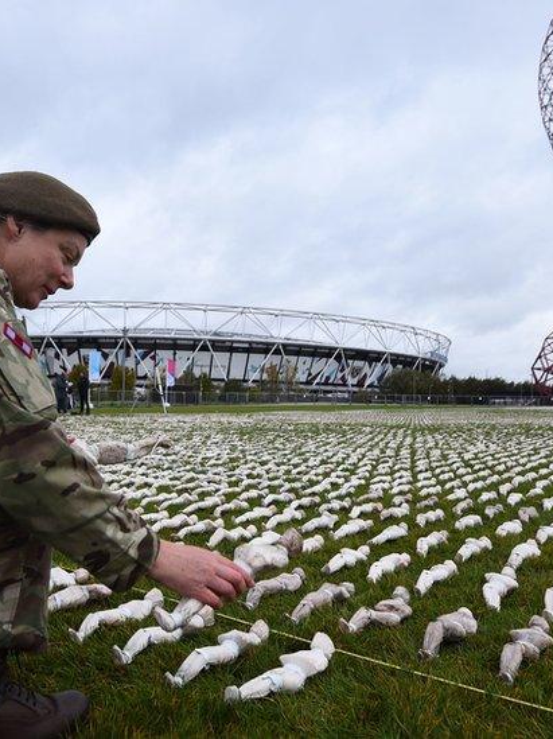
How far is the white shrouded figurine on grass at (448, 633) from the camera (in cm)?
264.8
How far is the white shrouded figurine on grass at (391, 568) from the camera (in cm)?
363.9
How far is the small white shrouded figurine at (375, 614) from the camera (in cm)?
282.2
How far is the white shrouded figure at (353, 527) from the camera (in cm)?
462.9
